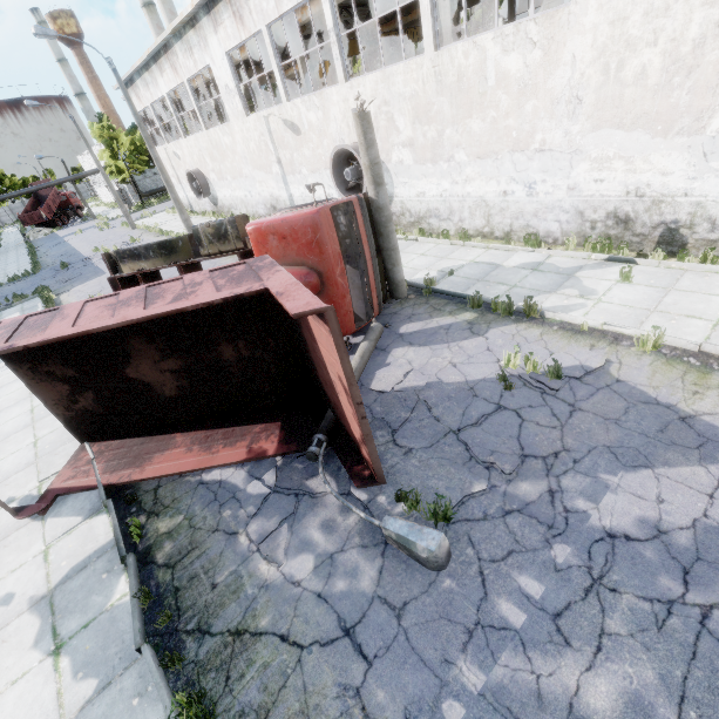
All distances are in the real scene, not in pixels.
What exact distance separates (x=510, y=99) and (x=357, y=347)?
7.85 m

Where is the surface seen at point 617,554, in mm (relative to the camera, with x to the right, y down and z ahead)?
(2943, 2228, 4317)

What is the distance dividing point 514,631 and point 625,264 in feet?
29.8

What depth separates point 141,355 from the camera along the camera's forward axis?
7.00 meters

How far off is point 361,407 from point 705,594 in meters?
4.03

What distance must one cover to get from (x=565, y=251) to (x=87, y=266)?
28.1 metres

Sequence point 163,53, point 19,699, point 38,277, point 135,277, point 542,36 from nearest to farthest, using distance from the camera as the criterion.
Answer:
point 19,699, point 542,36, point 135,277, point 163,53, point 38,277

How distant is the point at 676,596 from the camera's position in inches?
153

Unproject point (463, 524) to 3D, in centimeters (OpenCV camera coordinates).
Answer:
(138, 220, 499)

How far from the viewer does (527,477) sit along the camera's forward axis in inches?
210

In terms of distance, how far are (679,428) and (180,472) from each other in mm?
8067

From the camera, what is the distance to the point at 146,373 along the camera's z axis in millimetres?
7223

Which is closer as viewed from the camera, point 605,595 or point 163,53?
point 605,595

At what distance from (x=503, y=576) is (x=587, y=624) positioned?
0.85 meters

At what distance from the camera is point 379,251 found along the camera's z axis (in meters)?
9.94

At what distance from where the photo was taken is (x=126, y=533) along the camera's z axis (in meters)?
6.12

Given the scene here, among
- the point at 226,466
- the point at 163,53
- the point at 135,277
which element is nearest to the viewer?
the point at 226,466

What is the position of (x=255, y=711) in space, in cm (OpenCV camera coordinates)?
(-109, 366, 387)

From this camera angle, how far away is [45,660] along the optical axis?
4.74 m

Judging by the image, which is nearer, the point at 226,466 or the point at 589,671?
the point at 589,671

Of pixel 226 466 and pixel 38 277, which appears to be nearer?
pixel 226 466

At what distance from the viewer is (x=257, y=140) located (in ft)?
64.9

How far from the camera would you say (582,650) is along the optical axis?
3706 mm
